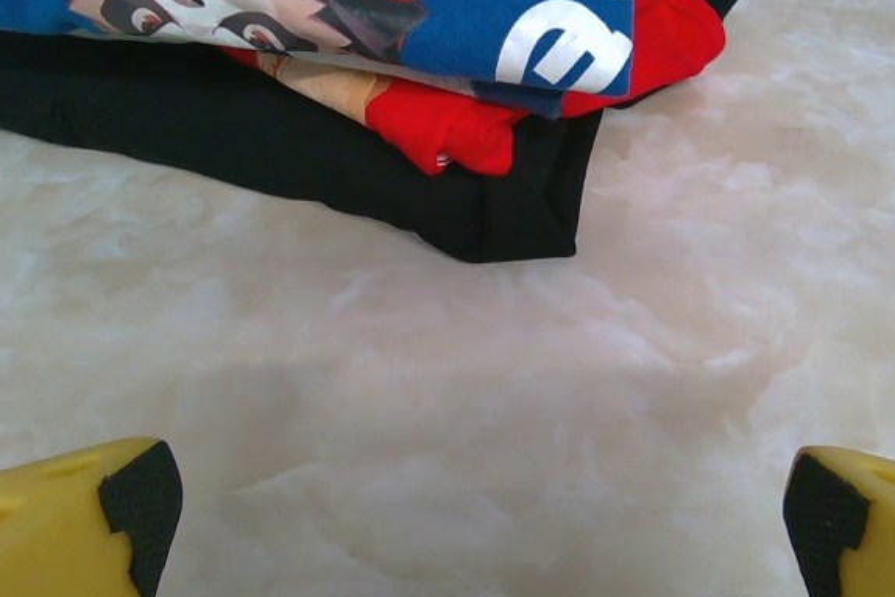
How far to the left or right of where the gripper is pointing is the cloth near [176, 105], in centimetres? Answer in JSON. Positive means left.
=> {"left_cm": 10.8}
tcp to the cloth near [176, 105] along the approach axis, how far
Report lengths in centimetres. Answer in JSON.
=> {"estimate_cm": 14.6}
